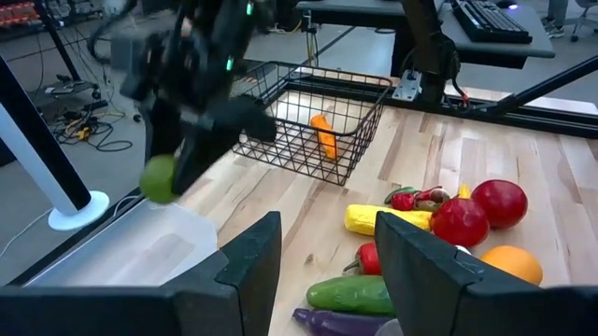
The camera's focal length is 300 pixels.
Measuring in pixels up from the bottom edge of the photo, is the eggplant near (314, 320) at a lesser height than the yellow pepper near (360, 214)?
yes
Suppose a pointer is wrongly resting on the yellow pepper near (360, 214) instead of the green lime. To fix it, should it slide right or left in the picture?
left
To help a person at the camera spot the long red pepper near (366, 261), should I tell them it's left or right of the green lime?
right
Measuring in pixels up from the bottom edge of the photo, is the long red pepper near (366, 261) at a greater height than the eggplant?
yes
